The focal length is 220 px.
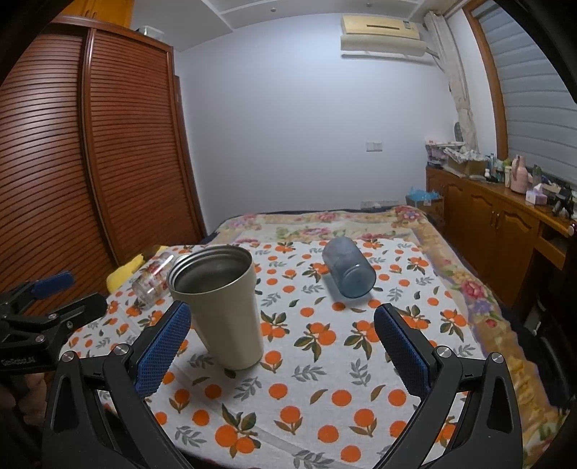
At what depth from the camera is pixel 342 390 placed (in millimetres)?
192

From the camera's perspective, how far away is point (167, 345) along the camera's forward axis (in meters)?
0.081

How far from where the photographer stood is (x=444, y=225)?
1625mm

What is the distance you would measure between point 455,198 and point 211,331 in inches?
77.91

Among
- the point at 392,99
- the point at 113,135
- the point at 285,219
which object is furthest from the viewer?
the point at 392,99

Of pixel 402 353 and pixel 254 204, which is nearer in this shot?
pixel 402 353

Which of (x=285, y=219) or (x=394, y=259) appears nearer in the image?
(x=394, y=259)

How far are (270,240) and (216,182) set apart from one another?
58.07 inches

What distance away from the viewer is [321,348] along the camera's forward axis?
0.254 meters

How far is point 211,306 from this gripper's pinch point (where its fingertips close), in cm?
8.1

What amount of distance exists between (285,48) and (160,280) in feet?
7.882

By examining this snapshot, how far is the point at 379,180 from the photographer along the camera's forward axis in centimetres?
208.8

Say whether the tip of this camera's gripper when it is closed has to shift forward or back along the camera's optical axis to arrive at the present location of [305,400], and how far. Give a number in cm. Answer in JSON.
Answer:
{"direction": "forward", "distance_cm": 5.9}

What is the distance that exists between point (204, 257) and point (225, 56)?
2.550 metres

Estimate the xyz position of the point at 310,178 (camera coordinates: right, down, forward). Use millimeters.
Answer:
(288, -619, 2202)

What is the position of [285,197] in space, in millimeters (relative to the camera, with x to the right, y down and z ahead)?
(35, -436, 2330)

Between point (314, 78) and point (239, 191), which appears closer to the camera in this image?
point (314, 78)

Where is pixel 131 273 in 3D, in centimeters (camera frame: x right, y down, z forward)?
(-52.4, 11.9, 63.8)

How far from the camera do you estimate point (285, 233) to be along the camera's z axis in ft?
4.266

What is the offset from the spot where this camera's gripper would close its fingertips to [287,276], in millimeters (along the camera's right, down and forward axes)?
(8, 34, 286)

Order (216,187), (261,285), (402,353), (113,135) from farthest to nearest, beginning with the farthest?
1. (216,187)
2. (113,135)
3. (261,285)
4. (402,353)

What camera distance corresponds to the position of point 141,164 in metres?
0.946

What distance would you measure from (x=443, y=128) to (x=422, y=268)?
2340mm

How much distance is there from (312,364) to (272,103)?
227.7 centimetres

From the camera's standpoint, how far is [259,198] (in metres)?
2.380

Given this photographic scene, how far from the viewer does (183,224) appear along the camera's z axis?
131.6cm

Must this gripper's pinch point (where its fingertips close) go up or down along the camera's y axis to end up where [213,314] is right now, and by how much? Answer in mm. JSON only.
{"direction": "down", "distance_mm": 30}
